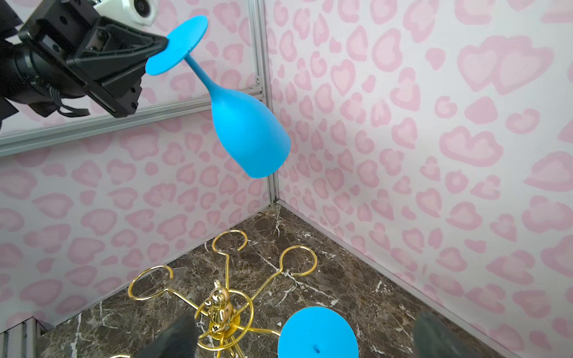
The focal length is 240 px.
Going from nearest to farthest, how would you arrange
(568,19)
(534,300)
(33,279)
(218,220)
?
(568,19), (534,300), (33,279), (218,220)

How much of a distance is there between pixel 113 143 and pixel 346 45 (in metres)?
0.60

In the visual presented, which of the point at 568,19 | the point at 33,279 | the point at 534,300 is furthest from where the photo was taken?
the point at 33,279

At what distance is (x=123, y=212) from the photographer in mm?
679

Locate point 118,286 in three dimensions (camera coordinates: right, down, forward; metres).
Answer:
(-0.490, 0.296, 0.727)

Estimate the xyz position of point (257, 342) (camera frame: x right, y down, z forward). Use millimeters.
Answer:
(-62, 338, 518)

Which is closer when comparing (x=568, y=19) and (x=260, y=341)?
(x=568, y=19)

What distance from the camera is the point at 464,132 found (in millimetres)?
425

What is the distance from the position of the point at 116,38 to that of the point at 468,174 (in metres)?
0.57

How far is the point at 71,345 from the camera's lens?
1.806 ft

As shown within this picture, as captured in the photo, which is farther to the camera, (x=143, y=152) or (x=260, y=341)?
(x=143, y=152)

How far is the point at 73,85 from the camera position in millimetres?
272

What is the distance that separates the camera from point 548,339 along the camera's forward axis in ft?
1.34

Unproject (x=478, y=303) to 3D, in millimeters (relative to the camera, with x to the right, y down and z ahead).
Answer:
(429, 261, 494)

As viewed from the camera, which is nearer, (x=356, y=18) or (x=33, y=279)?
(x=356, y=18)

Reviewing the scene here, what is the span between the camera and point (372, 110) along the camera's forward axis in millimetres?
556

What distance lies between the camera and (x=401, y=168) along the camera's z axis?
541 mm

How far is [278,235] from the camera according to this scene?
0.79 m

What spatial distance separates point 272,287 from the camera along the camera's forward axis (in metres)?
0.63

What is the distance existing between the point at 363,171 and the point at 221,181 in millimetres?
478

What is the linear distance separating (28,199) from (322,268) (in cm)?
69.2

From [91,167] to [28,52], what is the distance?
412 millimetres

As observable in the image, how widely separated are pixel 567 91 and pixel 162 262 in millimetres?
937
